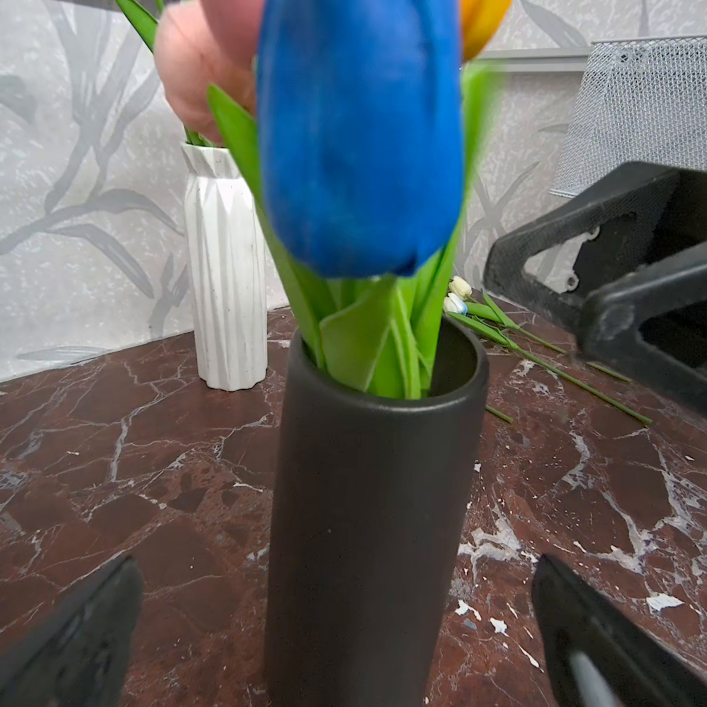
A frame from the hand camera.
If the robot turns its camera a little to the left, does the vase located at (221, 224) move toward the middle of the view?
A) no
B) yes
B) yes
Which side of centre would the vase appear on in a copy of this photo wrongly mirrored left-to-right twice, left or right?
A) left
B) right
A) left
